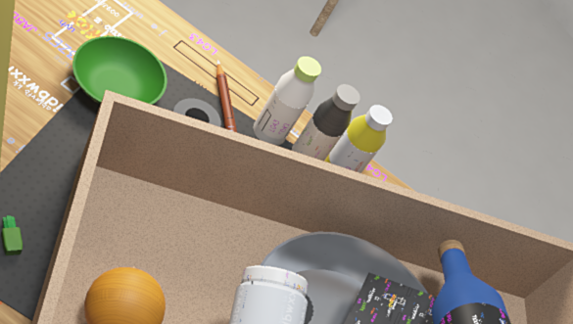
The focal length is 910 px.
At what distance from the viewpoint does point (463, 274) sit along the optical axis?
3.241 feet

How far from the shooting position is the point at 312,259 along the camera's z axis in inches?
41.90

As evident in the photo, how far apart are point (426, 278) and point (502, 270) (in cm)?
9.5

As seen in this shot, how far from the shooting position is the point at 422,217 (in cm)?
106.7

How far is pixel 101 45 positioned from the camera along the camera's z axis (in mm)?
1129

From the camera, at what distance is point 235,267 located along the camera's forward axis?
1034 mm

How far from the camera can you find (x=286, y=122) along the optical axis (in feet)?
3.728

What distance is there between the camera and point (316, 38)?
273.9 cm

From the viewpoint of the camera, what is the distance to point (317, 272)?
107.0cm

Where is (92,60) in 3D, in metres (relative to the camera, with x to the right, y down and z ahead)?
(-0.242, -0.127, 1.124)

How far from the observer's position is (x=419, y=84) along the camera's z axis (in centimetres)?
279.6

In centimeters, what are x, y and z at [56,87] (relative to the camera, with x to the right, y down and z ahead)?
(-28.0, -9.1, 109.3)

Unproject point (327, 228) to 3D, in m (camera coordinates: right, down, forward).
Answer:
(0.050, 0.080, 1.098)
